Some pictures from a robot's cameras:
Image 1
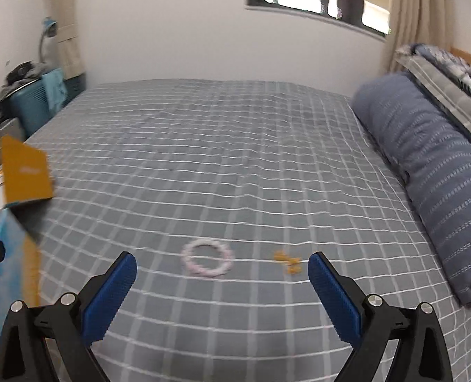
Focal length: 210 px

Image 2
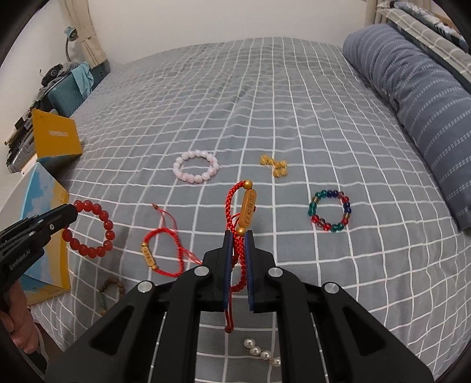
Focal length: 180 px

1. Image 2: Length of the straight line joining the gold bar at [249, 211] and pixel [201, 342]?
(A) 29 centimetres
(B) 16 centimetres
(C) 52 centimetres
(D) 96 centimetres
B
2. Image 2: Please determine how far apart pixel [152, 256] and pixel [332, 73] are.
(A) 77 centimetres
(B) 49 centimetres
A
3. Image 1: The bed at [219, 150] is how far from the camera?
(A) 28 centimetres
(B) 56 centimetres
B
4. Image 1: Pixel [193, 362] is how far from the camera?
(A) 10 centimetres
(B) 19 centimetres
B
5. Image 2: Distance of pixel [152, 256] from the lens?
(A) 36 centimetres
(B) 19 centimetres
B
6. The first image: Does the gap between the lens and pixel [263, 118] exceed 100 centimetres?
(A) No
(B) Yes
A
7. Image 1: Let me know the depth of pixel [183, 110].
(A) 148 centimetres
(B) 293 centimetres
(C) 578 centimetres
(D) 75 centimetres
D
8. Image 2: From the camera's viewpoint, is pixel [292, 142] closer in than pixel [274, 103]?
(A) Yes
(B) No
A
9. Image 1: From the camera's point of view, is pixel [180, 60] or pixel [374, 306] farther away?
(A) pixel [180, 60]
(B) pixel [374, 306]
A
